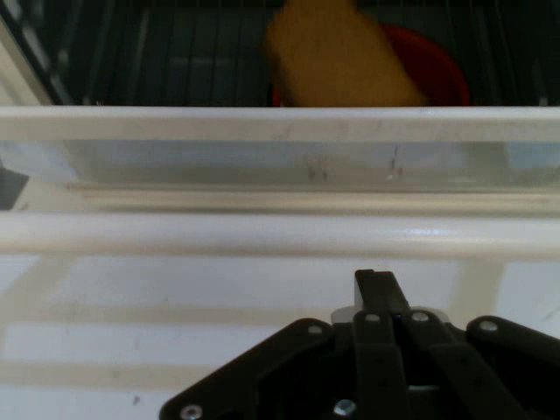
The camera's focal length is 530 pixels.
How far off is the point at 30,356 from whoever took this picture (mm)?
Approx. 447 millimetres.

Compute the depth of the point at 112,332 in camera coordinates. I need it in mm.
Approx. 451 millimetres.

For this image, determine the depth of the point at 137,386. I need it in mm.
Approx. 426 millimetres.

what depth is the point at 145,390 at
I need it in mm.
Approx. 423 millimetres.

